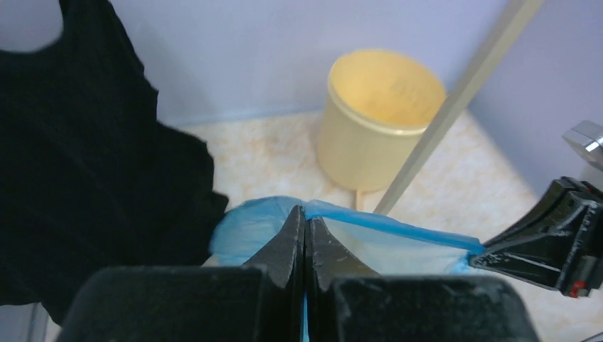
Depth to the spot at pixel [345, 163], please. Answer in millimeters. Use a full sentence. The spot at pixel [345, 163] is at a depth of 664 mm.
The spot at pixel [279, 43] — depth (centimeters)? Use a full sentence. From the lens, the spot at pixel [279, 43] is about 72.5 cm away.
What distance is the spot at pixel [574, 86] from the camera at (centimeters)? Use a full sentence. The camera sees the spot at pixel [574, 86] at a depth of 73.8 cm.
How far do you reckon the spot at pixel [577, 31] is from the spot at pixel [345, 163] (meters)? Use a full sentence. A string stretched from the spot at pixel [577, 31] to the spot at pixel [345, 163] would measure 0.636 m.
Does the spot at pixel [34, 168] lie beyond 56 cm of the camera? No.
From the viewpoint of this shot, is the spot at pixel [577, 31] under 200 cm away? Yes.
